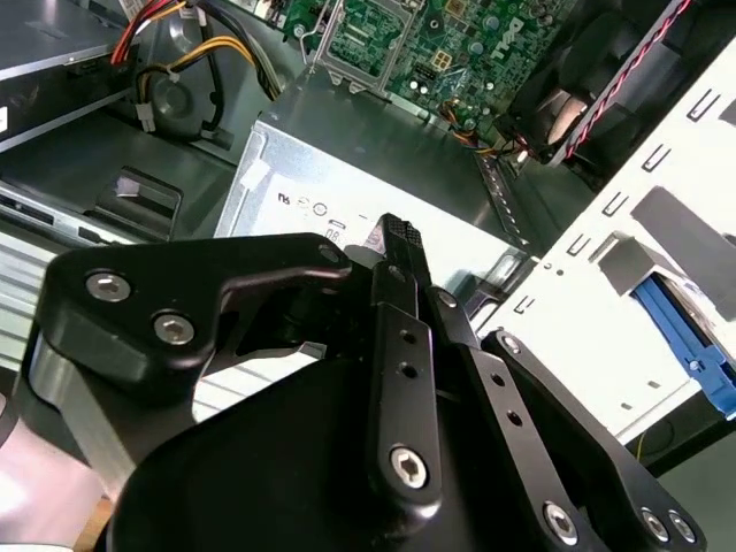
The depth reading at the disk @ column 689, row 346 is 12 inches.
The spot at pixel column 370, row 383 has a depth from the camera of 3 inches.
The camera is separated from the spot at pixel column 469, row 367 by 4 inches.
